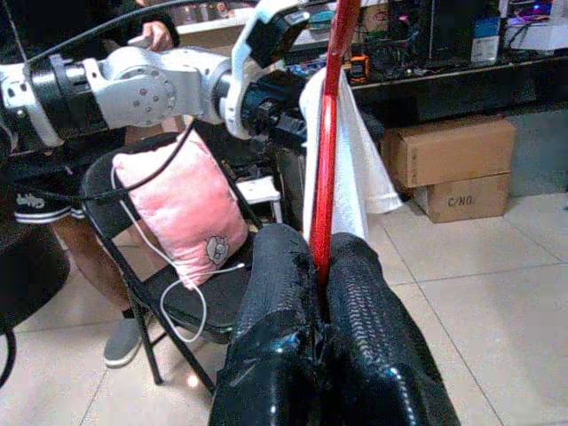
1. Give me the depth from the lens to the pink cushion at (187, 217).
about 87.8 cm
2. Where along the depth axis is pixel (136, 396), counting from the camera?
about 103.3 cm
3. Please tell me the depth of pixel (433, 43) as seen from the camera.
about 131.4 cm
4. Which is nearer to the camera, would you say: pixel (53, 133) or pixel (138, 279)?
pixel (53, 133)
